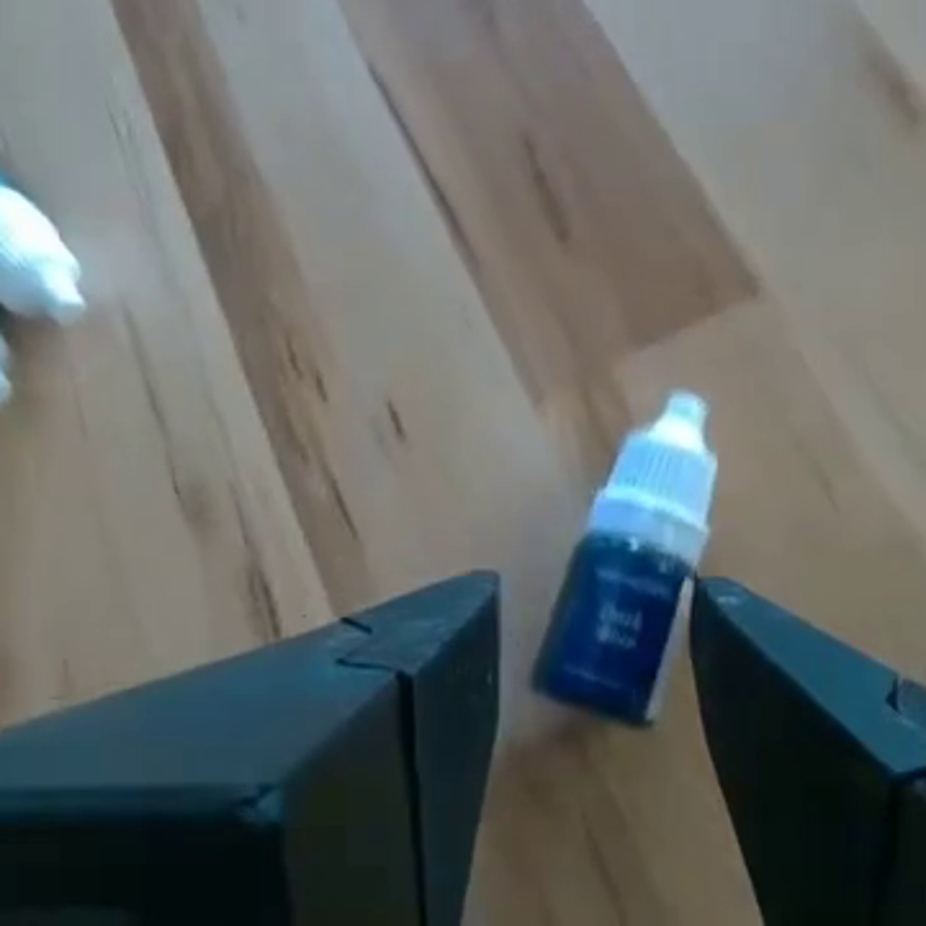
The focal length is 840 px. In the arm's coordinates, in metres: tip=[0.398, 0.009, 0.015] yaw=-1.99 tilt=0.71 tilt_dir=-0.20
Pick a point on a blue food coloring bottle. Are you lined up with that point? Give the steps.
Blue food coloring bottle: at (621, 598)
Where the gripper would land if lowered vertically: (611, 607)
Gap right in the image ≈ 0.001 m
Gap up in the image ≈ 0.002 m
Image right, in the arm's axes = (cos(yaw), sin(yaw)) = (cos(-1.99), sin(-1.99)) = (-0.407, -0.913)
Image up, in the arm's axes = (-sin(yaw), cos(yaw)) = (0.913, -0.407)
Move = gap right · image right + gap up · image up = 0.001 · (-0.407, -0.913) + 0.002 · (0.913, -0.407) = (0.001, -0.002) m
Target = tip + move = (0.398, 0.009) + (0.001, -0.002) = (0.399, 0.007) m
Distance to move = √(0.001² + (-0.002)²) = 0.002 m
Lined up (within 0.02 m)? 0.002 < 0.02, so yes
